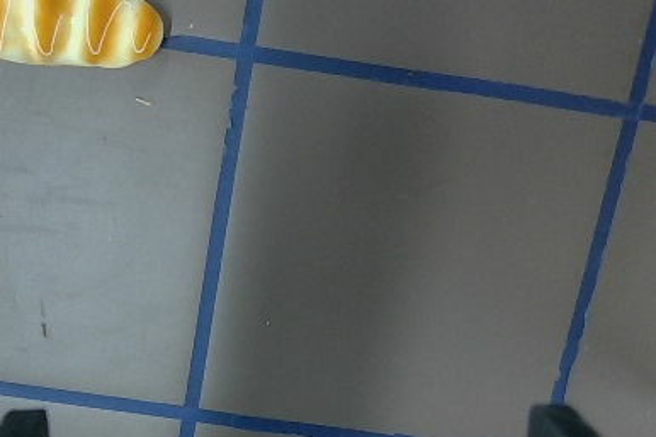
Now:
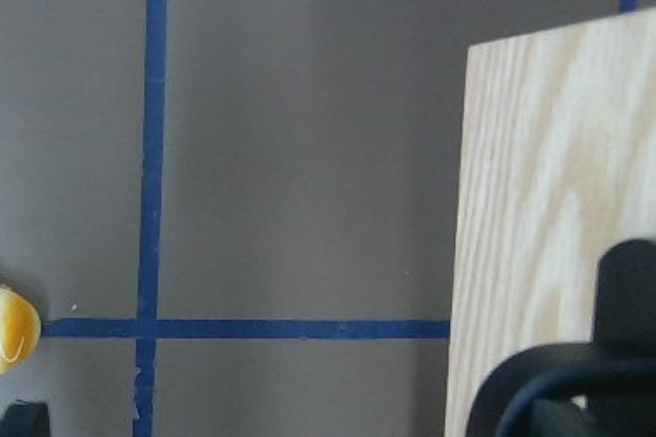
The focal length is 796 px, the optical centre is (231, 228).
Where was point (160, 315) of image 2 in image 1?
[259, 43]
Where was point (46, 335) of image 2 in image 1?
[167, 46]
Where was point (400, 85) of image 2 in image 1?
out of view
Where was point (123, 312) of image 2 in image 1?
[229, 36]
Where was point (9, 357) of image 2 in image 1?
[137, 48]
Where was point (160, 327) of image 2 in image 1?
[258, 53]
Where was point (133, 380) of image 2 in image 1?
[230, 94]
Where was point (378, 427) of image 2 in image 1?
[429, 170]
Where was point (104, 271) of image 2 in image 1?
out of view
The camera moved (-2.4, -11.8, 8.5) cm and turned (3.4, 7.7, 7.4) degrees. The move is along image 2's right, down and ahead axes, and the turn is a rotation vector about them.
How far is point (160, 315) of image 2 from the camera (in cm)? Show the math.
In image 1: (259, 43)
Lens distortion: small
With the camera's turn undone = (259, 43) rotated by (-3.4, -7.7, -7.4) degrees = (131, 96)
Parallax in y = 96 - 315 = -219 px
Pixels from centre = 96 - 228 = -132 px
Depth = (focal length * move down - pixels from centre * move ahead) / parallax = (796 * (-11.8) - (-132) * 8.5) / (-219) = (-9392.8 - (-1122)) / (-219) = -8270.8 / (-219) = 37.8 cm
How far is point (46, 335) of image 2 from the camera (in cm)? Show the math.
In image 1: (167, 46)
Lens distortion: small
With the camera's turn undone = (167, 46) rotated by (-3.4, -7.7, -7.4) degrees = (39, 108)
Parallax in y = 108 - 335 = -227 px
Pixels from centre = 108 - 228 = -120 px
Depth = (focal length * move down - pixels from centre * move ahead) / parallax = (796 * (-11.8) - (-120) * 8.5) / (-227) = (-9392.8 - (-1020)) / (-227) = -8372.8 / (-227) = 36.9 cm
